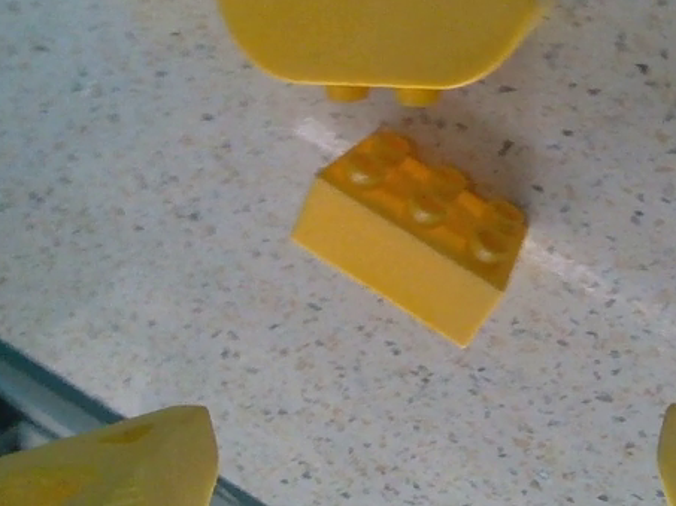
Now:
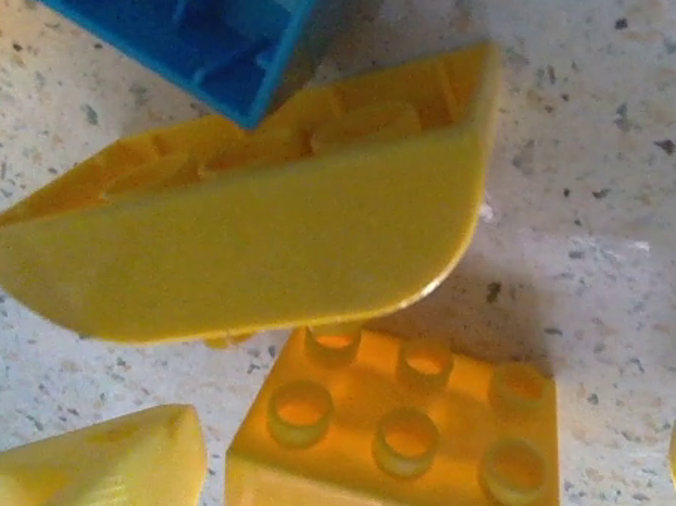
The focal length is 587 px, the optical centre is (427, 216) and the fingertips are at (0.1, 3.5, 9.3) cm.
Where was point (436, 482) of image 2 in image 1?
[440, 236]
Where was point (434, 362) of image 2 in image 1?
[452, 184]
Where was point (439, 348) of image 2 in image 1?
[457, 179]
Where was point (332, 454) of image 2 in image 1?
[378, 200]
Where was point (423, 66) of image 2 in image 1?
out of view
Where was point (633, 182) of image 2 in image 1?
[616, 88]
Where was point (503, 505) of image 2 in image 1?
[477, 259]
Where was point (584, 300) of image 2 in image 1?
[564, 169]
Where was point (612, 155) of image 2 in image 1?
[608, 66]
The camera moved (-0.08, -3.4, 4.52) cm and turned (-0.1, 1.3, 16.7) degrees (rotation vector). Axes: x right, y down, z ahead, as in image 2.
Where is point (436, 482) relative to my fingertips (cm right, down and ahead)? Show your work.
In image 1: (440, 236)
Lens distortion: small
With the camera's turn undone = (440, 236) rotated by (0.1, -1.3, -16.7) degrees = (432, 232)
Disparity in y = 232 - 482 = -250 px
Pixels from centre = 232 - 216 = 16 px
Depth = (focal length * move down - pixels from centre * move ahead) / disparity = (587 * (-3.4) - 16 * 4.52) / (-250) = (-1995.8 - 72.32) / (-250) = -2068.12 / (-250) = 8.3 cm
Right of the camera = (x - centre x) * depth / focal length = (436 - 427) * 8.3 / 587 = 0.1 cm
Down from the camera = (y - centre y) * depth / focal length = (482 - 216) * 8.3 / 587 = 3.8 cm
Offset = (right, down, depth) - fingertips = (0.1, 3.8, 8.3) - (0.1, 3.5, 9.3) = (0.0, 0.3, -1.0) cm
Is that point where the fingertips would close? yes
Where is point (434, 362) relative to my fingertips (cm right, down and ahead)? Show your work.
In image 1: (452, 184)
Lens distortion: small
With the camera's turn undone = (452, 184) rotated by (0.1, -1.3, -16.7) degrees = (428, 179)
Disparity in y = 179 - 362 = -183 px
Pixels from centre = 179 - 216 = -37 px
Depth = (focal length * move down - pixels from centre * move ahead) / disparity = (587 * (-3.4) - (-37) * 4.52) / (-183) = (-1995.8 - (-167.24)) / (-183) = -1828.56 / (-183) = 10.0 cm
Right of the camera = (x - centre x) * depth / focal length = (434 - 427) * 10.0 / 587 = 0.1 cm
Down from the camera = (y - centre y) * depth / focal length = (362 - 216) * 10.0 / 587 = 2.5 cm
Offset = (right, down, depth) - fingertips = (0.1, 2.5, 10.0) - (0.1, 3.5, 9.3) = (0.0, -1.0, 0.7) cm
Is that point where the fingertips would close? maybe
